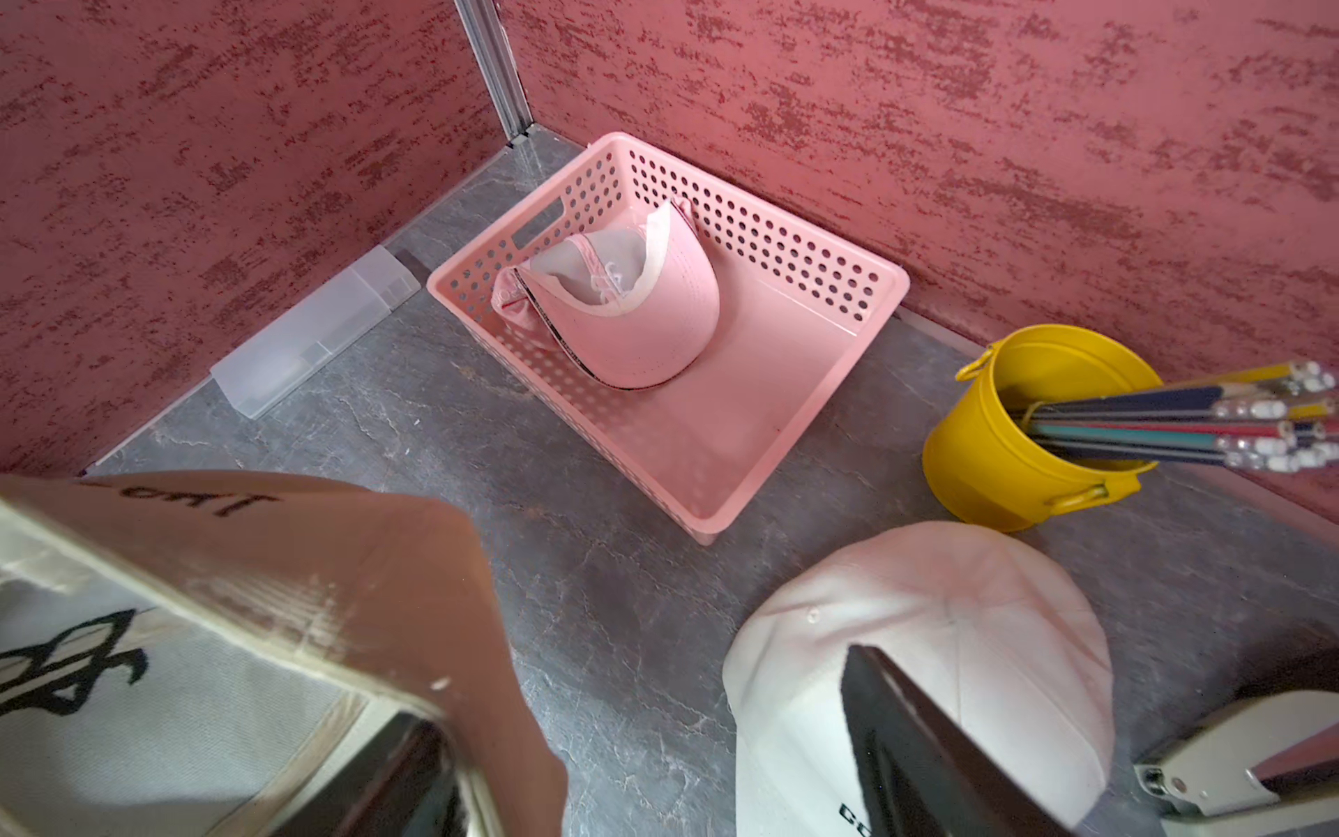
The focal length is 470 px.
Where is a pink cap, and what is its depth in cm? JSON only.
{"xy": [653, 319], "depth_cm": 45.4}
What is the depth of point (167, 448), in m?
0.477
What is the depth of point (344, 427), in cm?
46.5
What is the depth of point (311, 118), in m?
0.530
